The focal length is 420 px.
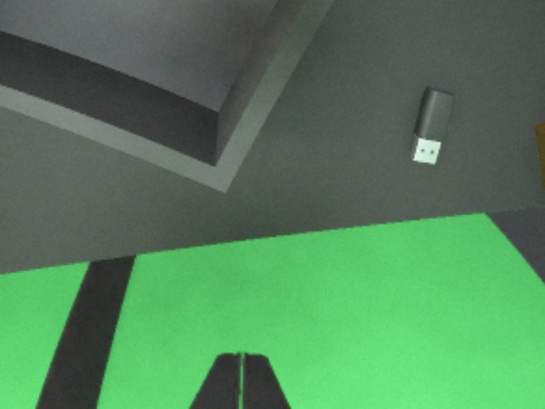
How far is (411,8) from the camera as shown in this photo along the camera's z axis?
16.4 cm

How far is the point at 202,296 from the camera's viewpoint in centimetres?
52.0

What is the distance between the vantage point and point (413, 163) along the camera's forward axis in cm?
20.0

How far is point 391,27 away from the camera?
16.7 centimetres

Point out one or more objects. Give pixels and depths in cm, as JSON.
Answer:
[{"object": "USB stick", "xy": [432, 124], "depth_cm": 18.0}]

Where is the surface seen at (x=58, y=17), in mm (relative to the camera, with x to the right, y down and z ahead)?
(-85, -81, 147)

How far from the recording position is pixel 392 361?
403mm

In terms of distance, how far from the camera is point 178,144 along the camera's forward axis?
0.12 metres

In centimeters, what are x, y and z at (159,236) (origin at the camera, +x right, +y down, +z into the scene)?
(-5.7, 1.5, 20.7)

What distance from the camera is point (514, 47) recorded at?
17.3cm

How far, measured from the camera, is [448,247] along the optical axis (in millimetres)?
566
